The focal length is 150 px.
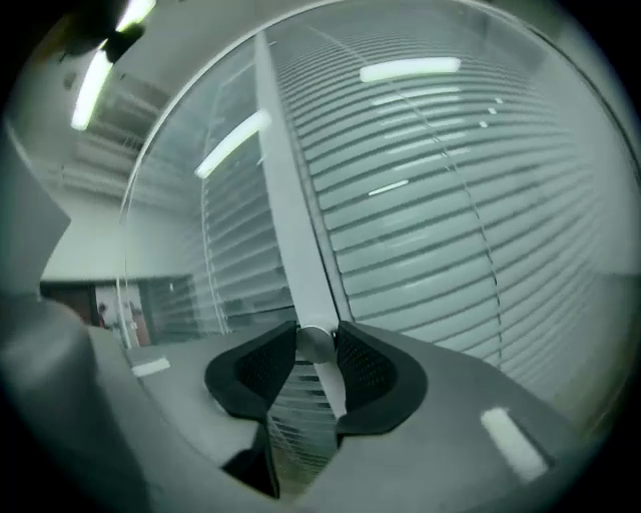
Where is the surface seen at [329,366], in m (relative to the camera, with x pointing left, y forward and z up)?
(-0.007, 0.117, -0.100)

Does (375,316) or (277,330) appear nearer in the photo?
(277,330)

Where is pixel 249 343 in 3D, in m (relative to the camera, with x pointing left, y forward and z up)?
(0.039, 0.072, -0.049)

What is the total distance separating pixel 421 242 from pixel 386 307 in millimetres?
62

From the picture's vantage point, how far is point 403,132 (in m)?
0.118

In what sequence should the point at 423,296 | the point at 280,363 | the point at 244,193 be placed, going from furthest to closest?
the point at 244,193 > the point at 423,296 > the point at 280,363

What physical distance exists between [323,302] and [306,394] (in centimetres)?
13.3

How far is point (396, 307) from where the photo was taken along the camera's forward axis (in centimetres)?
11.7

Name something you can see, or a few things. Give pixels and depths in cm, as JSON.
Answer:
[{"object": "small round metal knob", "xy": [314, 343], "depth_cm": 11.2}]

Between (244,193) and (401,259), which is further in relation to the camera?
(244,193)

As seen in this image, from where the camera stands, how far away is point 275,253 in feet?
0.547

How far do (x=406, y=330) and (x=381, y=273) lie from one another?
0.180 ft

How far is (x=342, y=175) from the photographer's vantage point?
137mm

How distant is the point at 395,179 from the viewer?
4.75 inches

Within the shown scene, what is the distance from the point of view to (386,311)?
4.70 inches

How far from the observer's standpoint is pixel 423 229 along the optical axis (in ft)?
0.368

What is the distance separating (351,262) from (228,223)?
0.587 ft

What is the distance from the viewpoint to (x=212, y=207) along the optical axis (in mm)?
212
